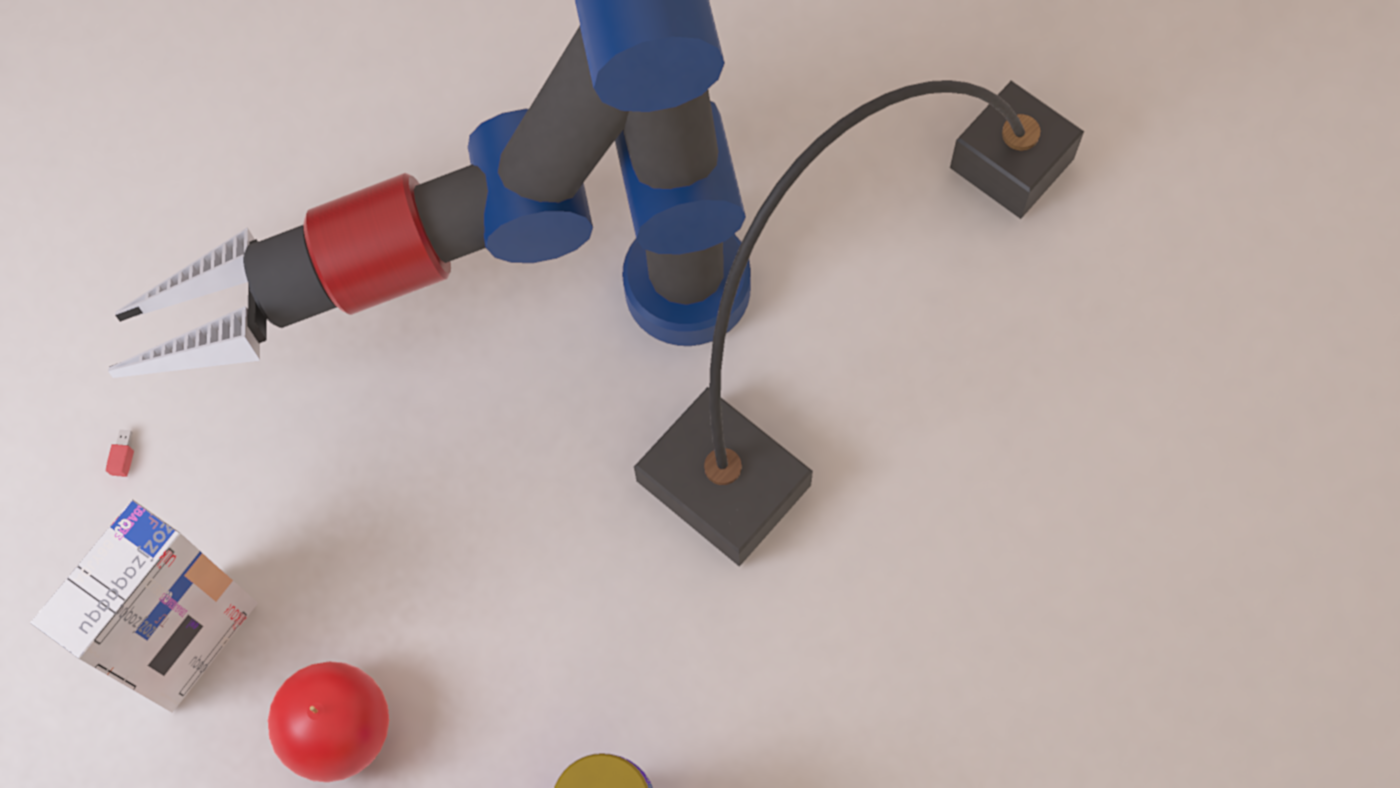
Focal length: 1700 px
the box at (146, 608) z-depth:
1020 millimetres
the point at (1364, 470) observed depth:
1178 millimetres
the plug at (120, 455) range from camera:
1193 millimetres
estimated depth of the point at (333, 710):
1067 millimetres
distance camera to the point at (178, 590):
1045 millimetres
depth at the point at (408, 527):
1181 millimetres
